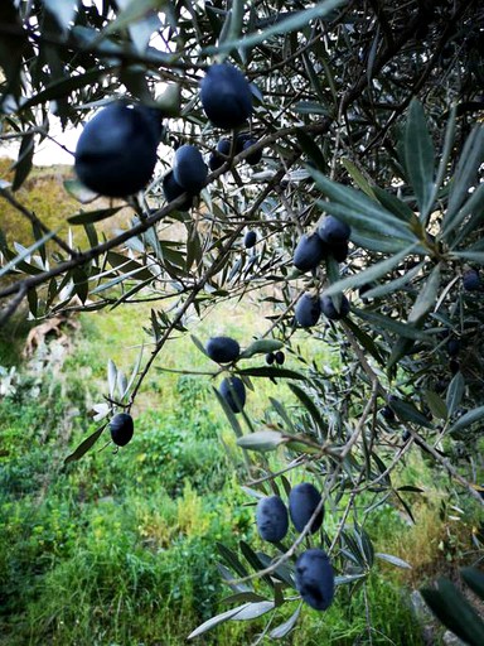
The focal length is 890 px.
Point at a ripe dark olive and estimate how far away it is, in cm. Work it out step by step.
Pixel: (117, 150)
Edges: (97, 192), (139, 106)
Size in the image = sqrt((139 - 97)^2 + (192 - 106)^2) = 96 px
Actual size ≈ 2.0 cm
Distance from the camera = focal length * actual size / size in the image = 890 * 2.0 / 96 = 18.5 cm
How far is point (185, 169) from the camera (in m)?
0.23
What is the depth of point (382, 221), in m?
0.22
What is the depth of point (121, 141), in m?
0.19
